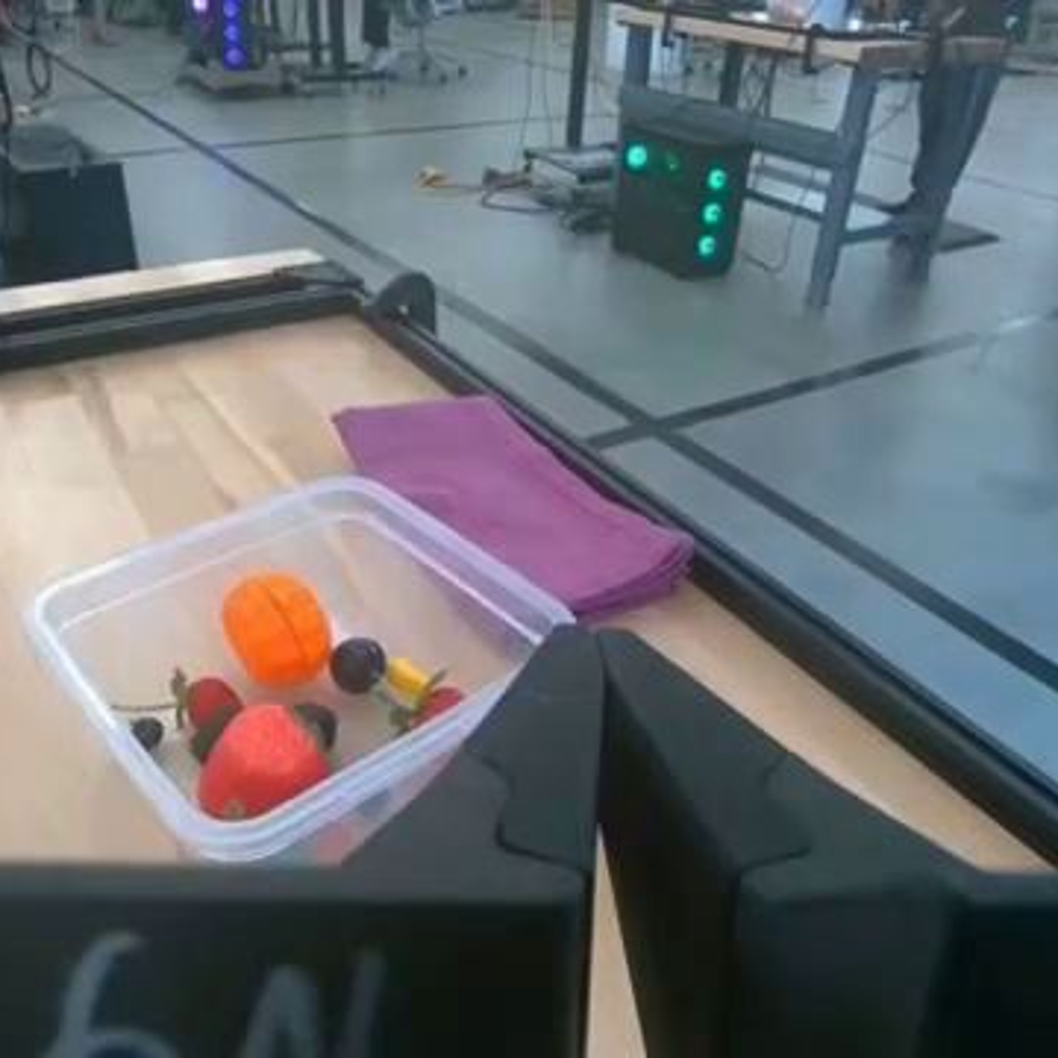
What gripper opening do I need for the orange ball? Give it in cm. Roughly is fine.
4 centimeters
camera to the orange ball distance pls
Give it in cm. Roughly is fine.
41 centimeters
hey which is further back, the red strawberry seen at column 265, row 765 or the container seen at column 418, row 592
the container
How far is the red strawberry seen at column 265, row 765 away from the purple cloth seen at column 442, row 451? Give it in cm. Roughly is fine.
29 centimeters
